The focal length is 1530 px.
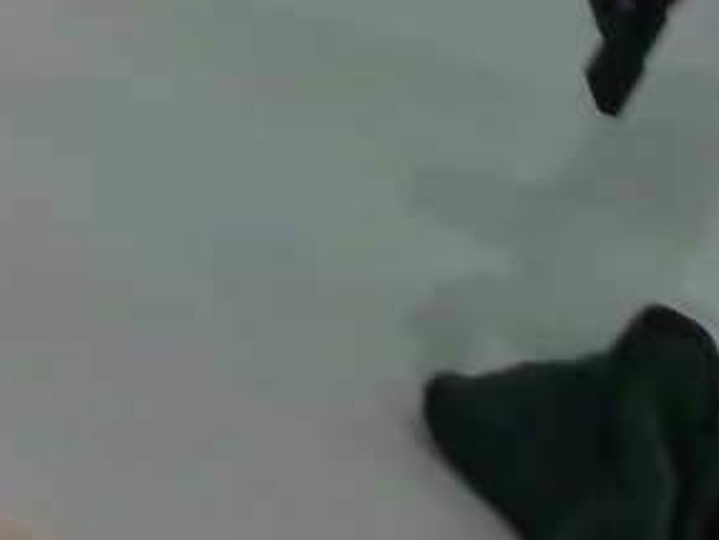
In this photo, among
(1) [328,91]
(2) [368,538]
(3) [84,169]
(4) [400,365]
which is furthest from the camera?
(1) [328,91]

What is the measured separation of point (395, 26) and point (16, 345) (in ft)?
1.155

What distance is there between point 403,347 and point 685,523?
0.123 m

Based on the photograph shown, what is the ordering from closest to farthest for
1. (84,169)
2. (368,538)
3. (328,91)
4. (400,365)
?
(368,538) < (400,365) < (84,169) < (328,91)

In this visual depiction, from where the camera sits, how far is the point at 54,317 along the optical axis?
0.487 meters

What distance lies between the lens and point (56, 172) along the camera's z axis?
572 mm

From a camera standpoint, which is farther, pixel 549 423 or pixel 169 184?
pixel 169 184

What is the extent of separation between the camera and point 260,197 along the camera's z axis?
1.909 feet

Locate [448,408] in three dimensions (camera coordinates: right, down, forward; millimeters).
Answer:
(26, 41, 456)

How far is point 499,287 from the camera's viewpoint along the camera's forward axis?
54.9 centimetres

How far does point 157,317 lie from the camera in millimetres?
497

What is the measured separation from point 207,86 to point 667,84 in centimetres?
23.8

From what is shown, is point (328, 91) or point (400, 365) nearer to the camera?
point (400, 365)

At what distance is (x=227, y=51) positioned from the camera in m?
0.701

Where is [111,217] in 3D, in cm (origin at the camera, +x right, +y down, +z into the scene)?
(-8.9, -1.9, 55.0)

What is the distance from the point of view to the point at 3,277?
0.503 meters

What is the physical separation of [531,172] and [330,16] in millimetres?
174

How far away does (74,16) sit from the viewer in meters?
0.708

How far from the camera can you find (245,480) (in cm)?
43.1

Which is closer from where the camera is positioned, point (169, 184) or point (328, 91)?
point (169, 184)

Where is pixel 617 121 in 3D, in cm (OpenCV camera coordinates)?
(11.9, -6.8, 70.3)

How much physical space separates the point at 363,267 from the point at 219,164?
8.8cm

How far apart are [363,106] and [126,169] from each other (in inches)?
5.15
